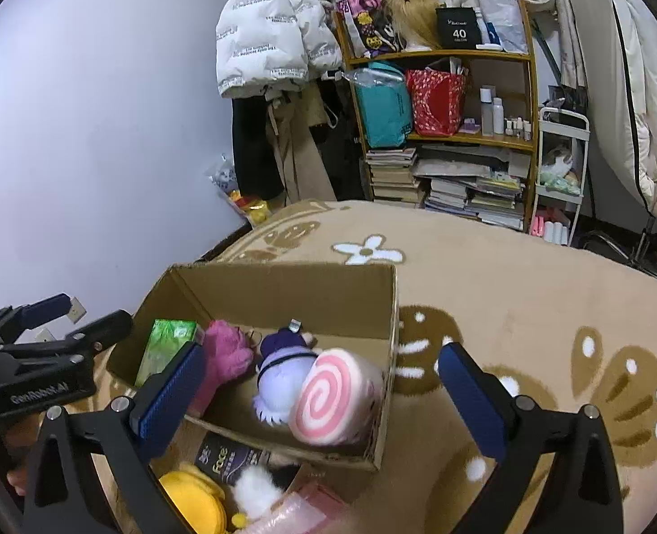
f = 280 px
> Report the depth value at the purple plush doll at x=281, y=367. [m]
0.227
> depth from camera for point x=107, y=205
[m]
0.808
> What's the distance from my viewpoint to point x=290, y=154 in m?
1.073
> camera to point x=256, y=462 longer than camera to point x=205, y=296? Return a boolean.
false
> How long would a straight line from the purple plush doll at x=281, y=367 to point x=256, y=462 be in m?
0.093
